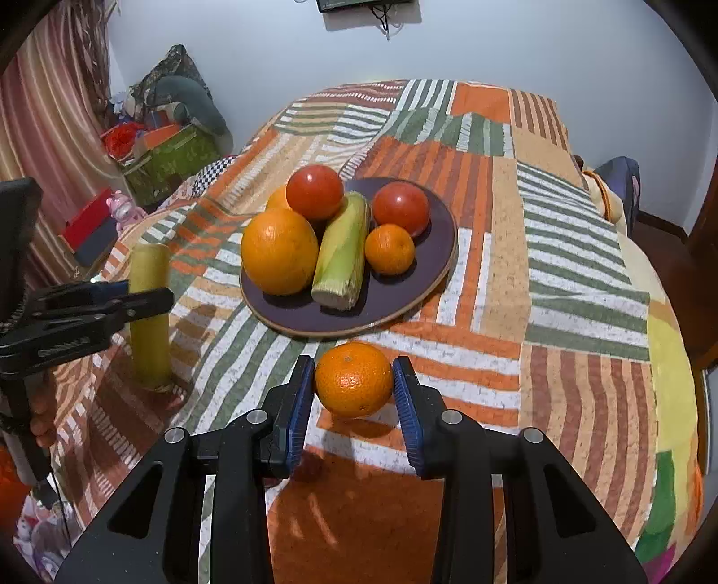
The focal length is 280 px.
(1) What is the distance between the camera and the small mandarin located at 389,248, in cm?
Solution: 19.2
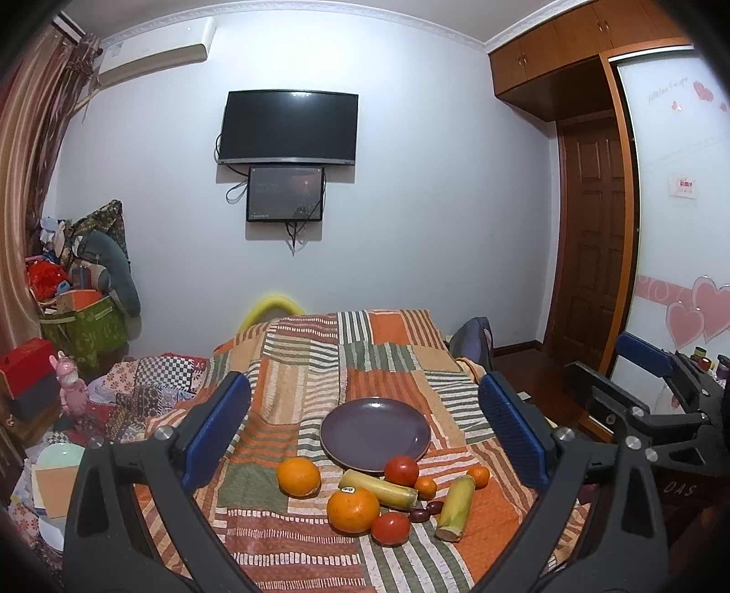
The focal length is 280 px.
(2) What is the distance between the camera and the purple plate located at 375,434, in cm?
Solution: 46.0
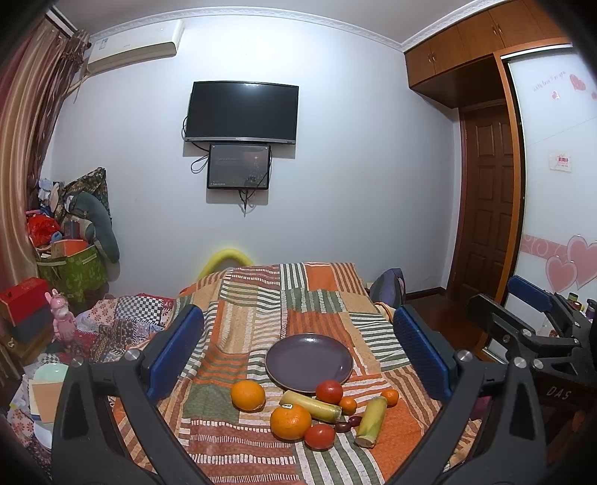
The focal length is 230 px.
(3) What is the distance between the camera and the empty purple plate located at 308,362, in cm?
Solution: 46.8
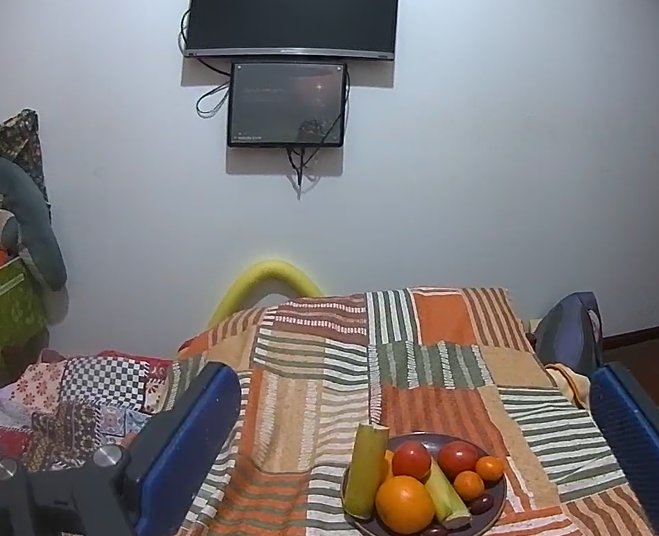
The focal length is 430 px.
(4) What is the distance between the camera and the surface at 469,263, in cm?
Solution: 164.3
